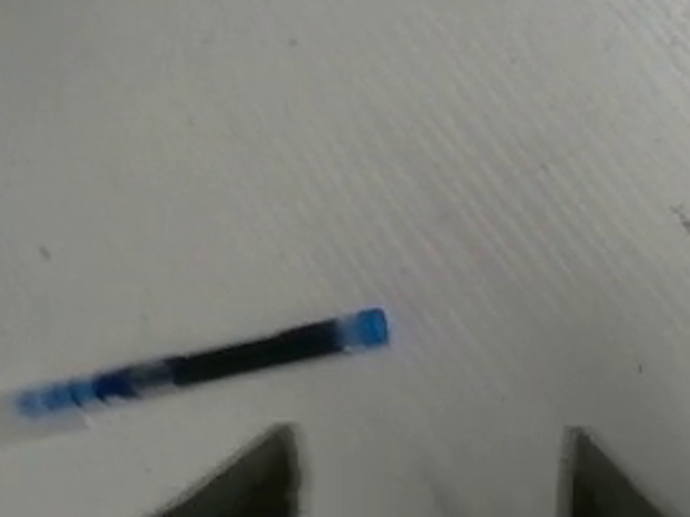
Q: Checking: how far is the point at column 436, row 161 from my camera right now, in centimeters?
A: 25.0
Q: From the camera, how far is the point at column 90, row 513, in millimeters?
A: 295
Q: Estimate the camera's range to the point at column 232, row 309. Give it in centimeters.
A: 27.4
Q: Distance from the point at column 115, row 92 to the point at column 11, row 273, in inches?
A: 2.4
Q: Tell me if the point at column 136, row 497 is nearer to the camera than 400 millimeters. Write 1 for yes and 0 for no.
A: 1
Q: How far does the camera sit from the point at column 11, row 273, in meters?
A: 0.301
